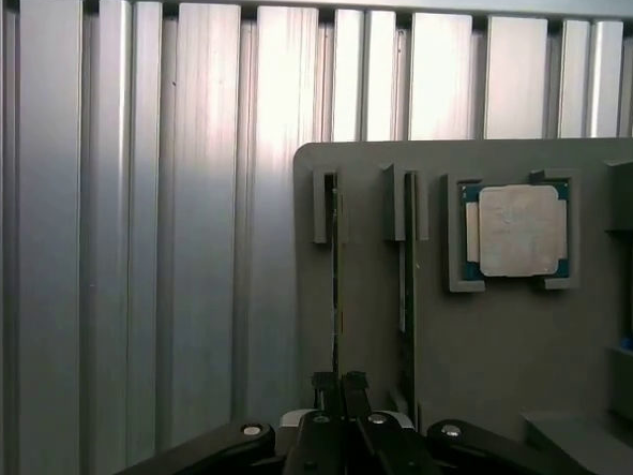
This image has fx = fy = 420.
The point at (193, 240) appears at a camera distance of 0.22 m.
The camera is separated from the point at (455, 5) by 0.22 m.
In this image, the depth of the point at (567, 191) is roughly 0.20 m.
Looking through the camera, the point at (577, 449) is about 0.19 m away.
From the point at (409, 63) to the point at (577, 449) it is 0.20 m.
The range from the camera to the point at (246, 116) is 0.22 m.
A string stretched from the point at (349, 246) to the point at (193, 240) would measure 0.08 m.
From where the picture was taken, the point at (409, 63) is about 0.22 m away.
